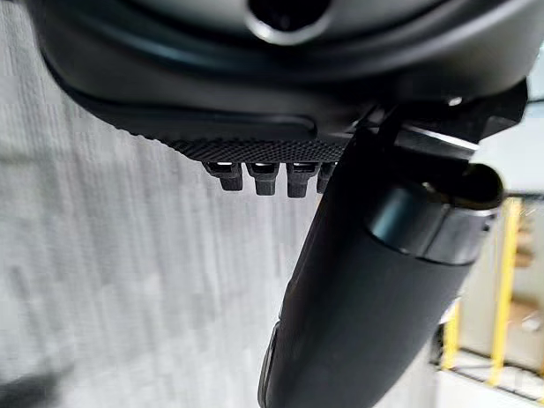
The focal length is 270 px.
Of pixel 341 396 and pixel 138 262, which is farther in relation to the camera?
pixel 138 262

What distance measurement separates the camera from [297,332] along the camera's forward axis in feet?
0.223

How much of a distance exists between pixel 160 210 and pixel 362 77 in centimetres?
69.1

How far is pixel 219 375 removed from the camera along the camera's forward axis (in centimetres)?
84.6

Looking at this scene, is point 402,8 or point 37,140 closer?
point 402,8

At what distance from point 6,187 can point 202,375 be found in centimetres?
67.6

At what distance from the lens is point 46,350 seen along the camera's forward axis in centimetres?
53.3

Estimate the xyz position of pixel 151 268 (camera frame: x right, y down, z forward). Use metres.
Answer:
(-0.294, 0.159, 0.669)

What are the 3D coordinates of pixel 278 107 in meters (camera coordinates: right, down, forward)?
(0.002, -0.020, 0.057)

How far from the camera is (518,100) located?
0.050 meters

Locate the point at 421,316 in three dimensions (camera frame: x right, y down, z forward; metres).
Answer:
(0.034, 0.025, 0.058)

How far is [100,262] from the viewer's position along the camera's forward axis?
1.940ft

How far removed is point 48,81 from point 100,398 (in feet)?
2.185

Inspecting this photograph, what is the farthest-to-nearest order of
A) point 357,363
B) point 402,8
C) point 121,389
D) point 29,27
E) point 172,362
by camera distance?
point 172,362 → point 121,389 → point 29,27 → point 357,363 → point 402,8

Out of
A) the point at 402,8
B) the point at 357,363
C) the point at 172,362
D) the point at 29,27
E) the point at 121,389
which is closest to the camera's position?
the point at 402,8

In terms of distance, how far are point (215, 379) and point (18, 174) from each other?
741mm

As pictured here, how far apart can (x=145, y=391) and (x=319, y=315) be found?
2.726 feet

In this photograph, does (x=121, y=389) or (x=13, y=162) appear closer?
(x=13, y=162)

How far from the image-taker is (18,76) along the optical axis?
480mm

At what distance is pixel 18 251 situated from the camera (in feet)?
1.635

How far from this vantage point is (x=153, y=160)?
0.658 m

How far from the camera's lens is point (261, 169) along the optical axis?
0.568 feet

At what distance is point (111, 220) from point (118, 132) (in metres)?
0.190
